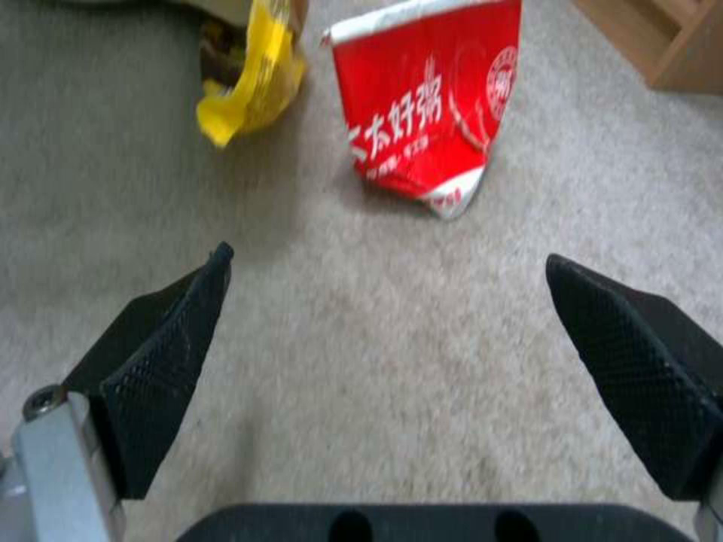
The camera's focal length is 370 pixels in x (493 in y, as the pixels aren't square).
<question>camera to the red-white wrapper at (429, 112) distance pls</question>
<answer>243 mm.</answer>
<question>which one is more distant point (612, 296) or point (689, 400)</question>
<answer>Point (612, 296).</answer>
<question>Any idea how far point (689, 400) is from the red-white wrapper at (429, 112)?</question>
<answer>199 mm.</answer>
<question>Compute the depth of point (153, 65) in camera coordinates.</question>
<answer>267 mm.</answer>
<question>What's the distance from my viewpoint to point (704, 478)?</question>
<answer>71 mm.</answer>
<question>Tell me how far into the scene point (651, 336) sits, measured from the camera.</question>
<answer>80 mm.</answer>
<question>Estimate the camera's range to point (176, 41).</question>
<answer>285 mm.</answer>
<question>Next, the distance between point (704, 478) and point (651, 336).</question>
<answer>22 mm.</answer>
